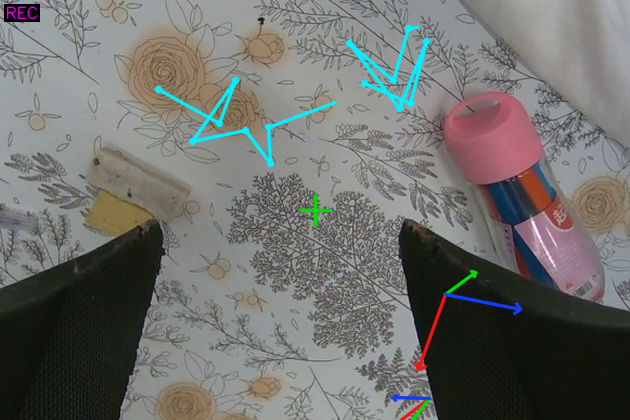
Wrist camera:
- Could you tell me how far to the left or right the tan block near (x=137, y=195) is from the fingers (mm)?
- 81 mm to the left
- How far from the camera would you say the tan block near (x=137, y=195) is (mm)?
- approximately 237 mm
